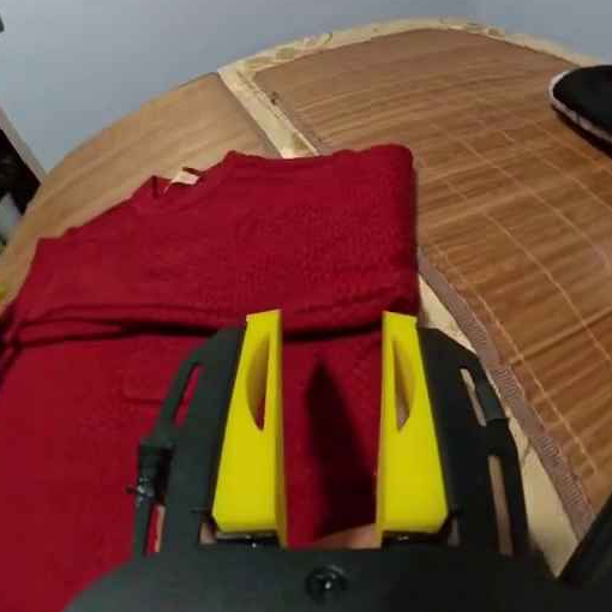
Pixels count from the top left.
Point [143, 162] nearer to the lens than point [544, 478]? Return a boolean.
False

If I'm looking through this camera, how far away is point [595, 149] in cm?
29.0 cm.

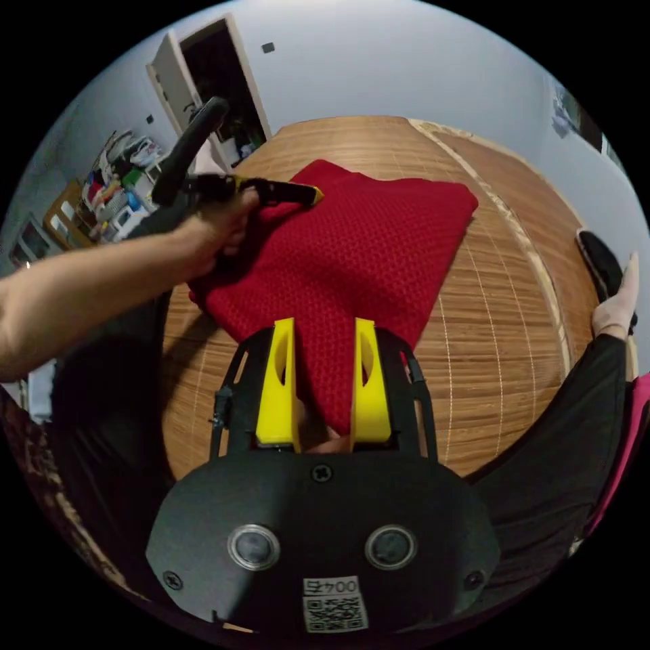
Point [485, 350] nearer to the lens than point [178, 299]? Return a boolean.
True

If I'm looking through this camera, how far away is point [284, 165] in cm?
42.7 cm.

